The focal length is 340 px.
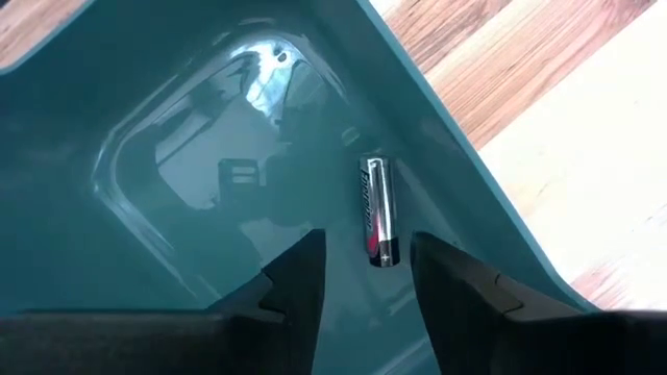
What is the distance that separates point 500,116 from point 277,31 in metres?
0.108

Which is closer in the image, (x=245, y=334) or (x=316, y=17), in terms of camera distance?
(x=245, y=334)

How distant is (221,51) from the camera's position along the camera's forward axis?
0.144m

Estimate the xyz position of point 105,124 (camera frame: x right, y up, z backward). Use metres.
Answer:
(-0.101, 0.029, -0.146)

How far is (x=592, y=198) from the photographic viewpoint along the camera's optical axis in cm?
17.1

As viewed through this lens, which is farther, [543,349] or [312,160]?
[312,160]

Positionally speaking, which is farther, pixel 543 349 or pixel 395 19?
pixel 395 19

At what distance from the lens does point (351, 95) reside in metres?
0.146

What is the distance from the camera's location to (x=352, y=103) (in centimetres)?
14.7

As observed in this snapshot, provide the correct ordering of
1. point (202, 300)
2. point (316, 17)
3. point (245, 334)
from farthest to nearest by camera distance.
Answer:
point (202, 300) → point (316, 17) → point (245, 334)

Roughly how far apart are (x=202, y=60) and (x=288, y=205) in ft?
0.240

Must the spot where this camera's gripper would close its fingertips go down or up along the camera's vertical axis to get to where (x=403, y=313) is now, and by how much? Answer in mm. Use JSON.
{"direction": "down", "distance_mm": 40}

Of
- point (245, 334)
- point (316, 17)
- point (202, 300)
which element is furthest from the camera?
point (202, 300)

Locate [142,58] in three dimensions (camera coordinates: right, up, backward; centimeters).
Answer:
(-7.9, 5.4, -13.6)

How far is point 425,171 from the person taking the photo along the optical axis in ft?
0.479

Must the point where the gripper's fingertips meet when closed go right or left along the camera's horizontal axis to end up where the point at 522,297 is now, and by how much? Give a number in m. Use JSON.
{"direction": "right", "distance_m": 0.026}

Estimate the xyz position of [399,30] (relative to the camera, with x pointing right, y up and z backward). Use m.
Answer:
(0.028, 0.070, -0.147)

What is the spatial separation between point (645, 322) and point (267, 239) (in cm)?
14.2

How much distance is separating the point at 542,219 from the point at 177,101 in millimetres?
184

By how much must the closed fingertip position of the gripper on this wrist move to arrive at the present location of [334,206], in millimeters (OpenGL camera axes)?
(-11, 12, -48)

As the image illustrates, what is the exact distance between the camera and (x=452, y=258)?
0.270 ft

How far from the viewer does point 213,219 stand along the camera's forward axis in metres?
0.157

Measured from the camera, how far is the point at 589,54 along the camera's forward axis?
155 millimetres

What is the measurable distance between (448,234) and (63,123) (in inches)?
6.72

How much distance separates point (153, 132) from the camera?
0.149 meters

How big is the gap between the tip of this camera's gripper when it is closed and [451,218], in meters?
0.058

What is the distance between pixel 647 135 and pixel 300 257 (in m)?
0.187
